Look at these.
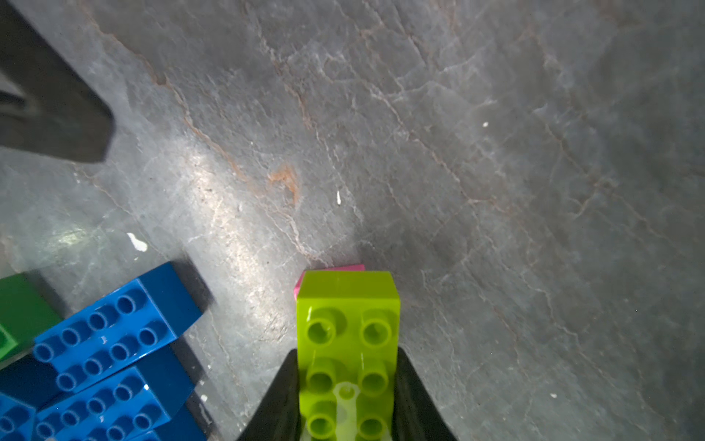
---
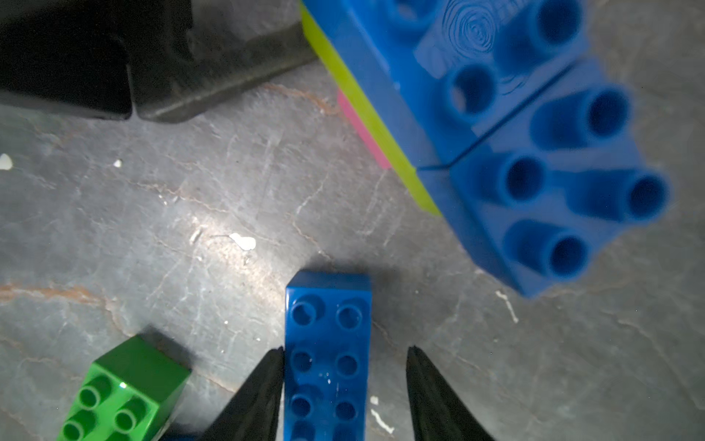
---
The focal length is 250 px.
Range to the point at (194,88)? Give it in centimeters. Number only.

7.3

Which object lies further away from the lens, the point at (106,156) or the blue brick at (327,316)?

point at (106,156)

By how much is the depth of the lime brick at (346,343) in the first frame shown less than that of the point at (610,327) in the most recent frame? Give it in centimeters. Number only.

2.7

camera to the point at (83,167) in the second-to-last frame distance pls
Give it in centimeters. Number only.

12.0

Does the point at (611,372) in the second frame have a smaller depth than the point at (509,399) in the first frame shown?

yes

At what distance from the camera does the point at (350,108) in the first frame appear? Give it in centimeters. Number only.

11.0

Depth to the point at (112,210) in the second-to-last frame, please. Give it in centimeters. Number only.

12.3

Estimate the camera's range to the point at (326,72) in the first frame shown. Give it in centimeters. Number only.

10.8

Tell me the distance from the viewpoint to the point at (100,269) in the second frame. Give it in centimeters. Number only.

11.4

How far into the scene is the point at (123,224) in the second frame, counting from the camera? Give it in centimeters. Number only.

11.2

